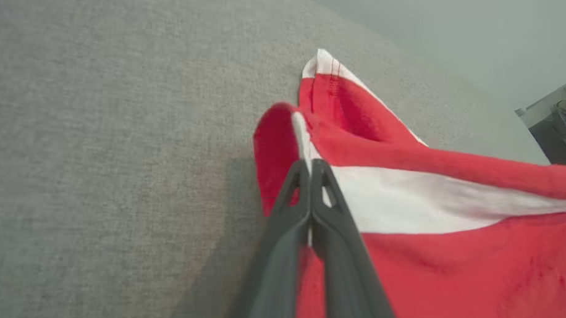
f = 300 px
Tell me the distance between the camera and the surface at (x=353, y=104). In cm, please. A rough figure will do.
21 centimeters

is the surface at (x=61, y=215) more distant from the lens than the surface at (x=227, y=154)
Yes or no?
No

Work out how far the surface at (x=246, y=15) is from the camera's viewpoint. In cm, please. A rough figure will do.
24 centimeters

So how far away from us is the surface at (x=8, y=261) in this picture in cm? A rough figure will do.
10 centimeters

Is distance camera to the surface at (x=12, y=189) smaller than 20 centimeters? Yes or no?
Yes

